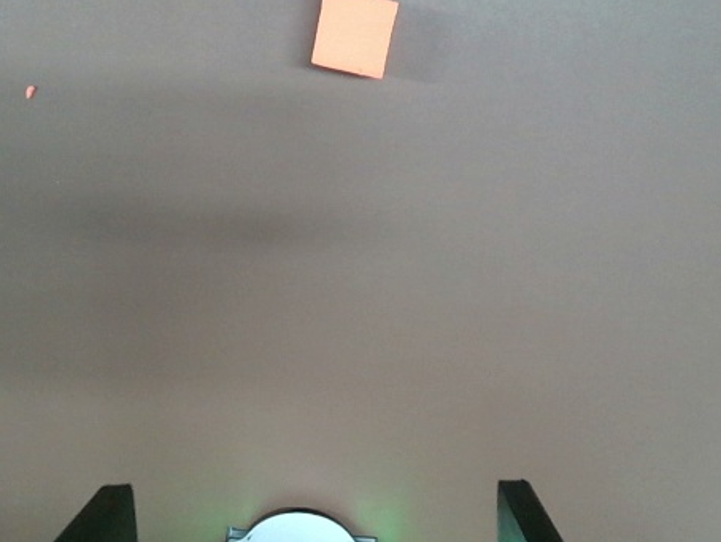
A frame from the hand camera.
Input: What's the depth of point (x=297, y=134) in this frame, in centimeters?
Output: 57.8 cm.
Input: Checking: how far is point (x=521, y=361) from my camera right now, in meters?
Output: 0.672 m.
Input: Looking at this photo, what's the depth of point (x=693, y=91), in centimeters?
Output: 55.9 cm.
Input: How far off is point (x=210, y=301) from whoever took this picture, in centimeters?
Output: 64.6 cm.
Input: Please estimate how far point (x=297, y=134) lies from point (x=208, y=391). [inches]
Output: 12.1 in.
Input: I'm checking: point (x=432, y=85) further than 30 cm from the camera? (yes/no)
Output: Yes.
